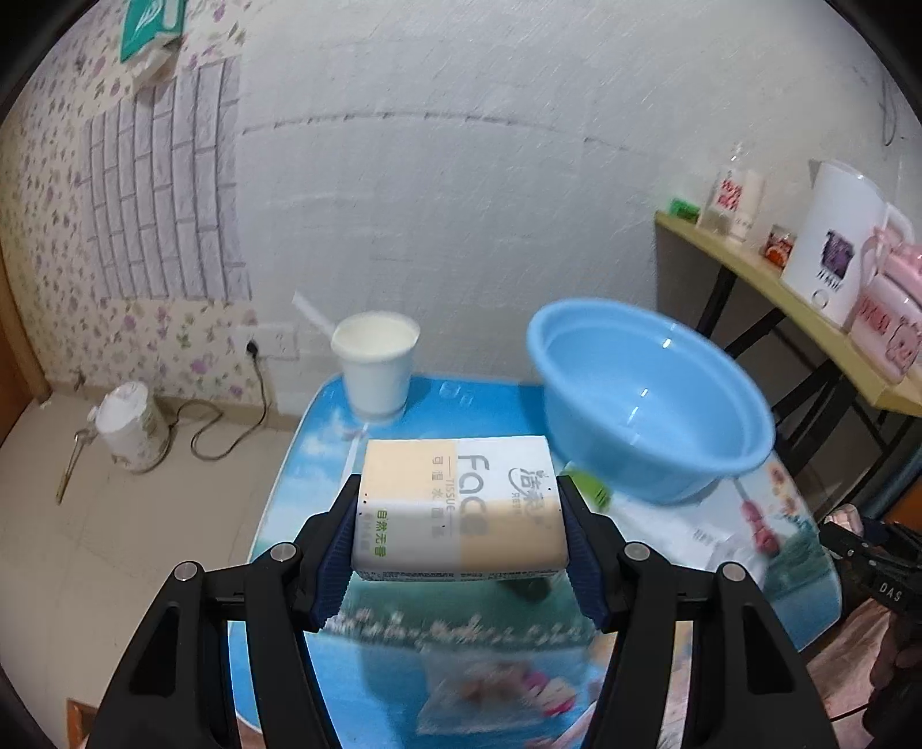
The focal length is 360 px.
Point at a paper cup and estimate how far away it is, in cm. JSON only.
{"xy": [385, 370], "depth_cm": 27.6}
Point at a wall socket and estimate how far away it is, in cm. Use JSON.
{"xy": [276, 341], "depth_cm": 79.6}
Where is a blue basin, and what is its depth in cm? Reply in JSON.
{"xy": [648, 407], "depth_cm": 37.7}
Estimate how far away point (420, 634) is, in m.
0.180
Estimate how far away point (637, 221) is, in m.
0.615
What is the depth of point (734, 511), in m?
0.267
